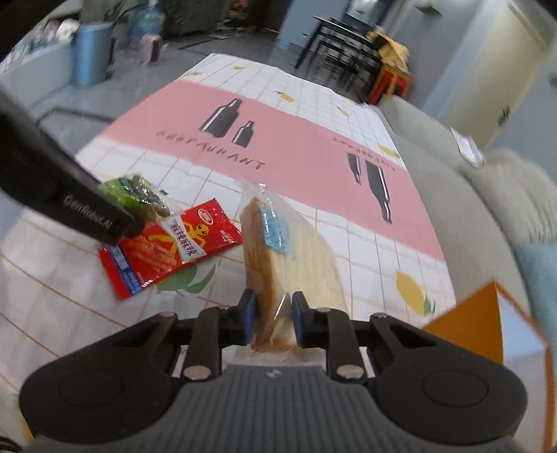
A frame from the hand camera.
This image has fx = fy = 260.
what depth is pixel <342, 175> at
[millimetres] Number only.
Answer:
431
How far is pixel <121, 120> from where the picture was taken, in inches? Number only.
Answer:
13.2
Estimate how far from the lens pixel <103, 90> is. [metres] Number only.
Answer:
1.098
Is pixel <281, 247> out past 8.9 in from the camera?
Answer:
no
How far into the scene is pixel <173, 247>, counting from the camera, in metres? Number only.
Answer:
0.225
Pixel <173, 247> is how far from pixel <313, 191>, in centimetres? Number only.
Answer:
22.0
